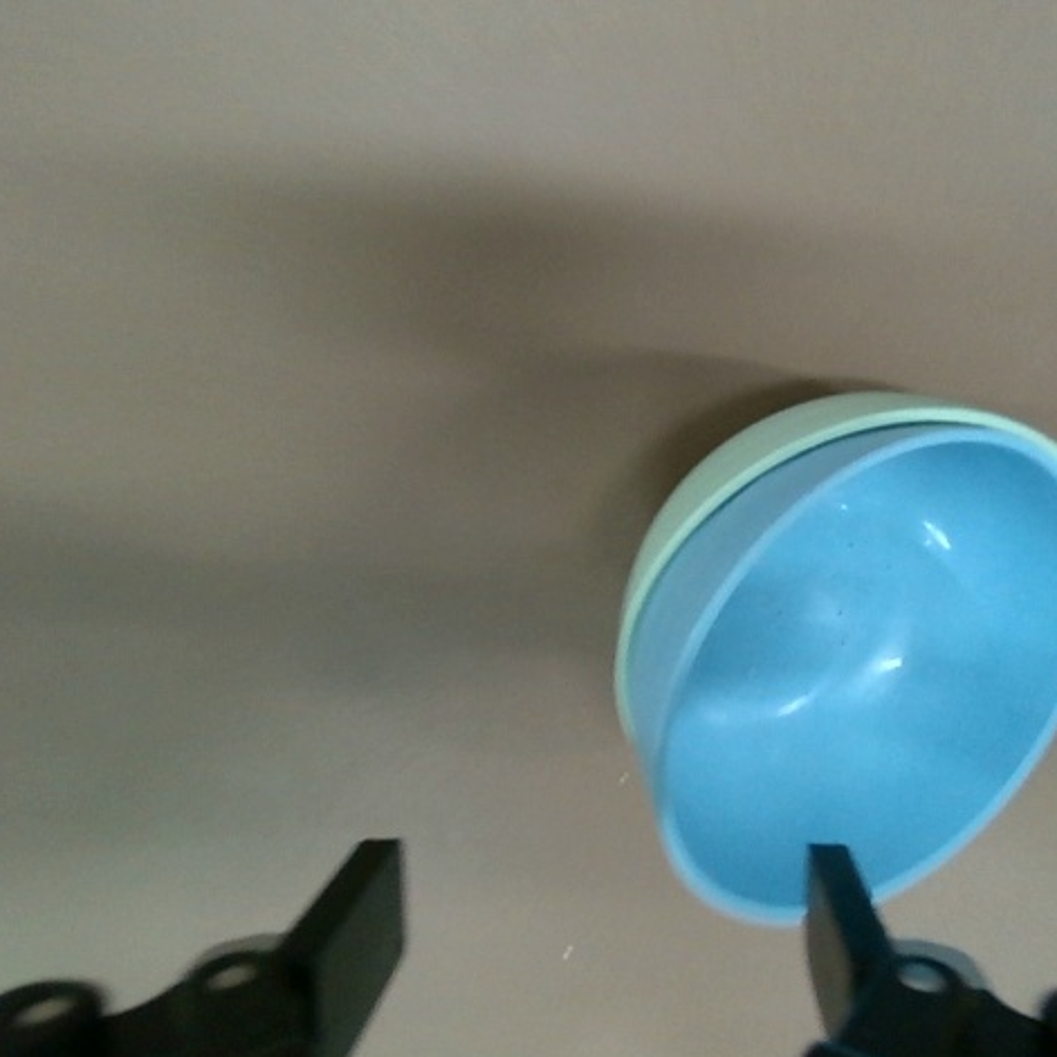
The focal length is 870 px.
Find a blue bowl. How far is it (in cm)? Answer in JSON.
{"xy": [887, 674], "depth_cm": 26.9}
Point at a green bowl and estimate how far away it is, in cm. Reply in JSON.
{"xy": [676, 539], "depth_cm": 21.8}
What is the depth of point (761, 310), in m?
0.24
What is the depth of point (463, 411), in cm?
23.6
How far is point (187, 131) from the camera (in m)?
0.19
